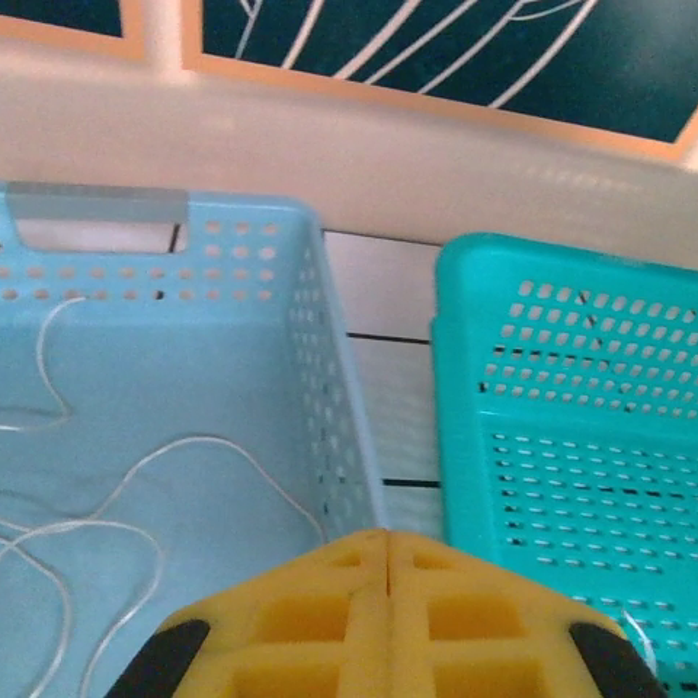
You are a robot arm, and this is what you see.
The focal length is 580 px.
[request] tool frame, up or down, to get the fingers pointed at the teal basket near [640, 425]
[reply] down
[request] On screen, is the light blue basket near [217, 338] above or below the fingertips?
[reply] above
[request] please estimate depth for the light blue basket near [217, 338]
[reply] 0.333 meters
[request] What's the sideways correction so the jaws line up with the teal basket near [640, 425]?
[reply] 0.163 meters right
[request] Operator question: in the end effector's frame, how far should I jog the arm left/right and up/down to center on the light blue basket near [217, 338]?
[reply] 0.093 meters left; 0.068 meters down
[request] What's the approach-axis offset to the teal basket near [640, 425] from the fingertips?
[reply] 0.232 meters
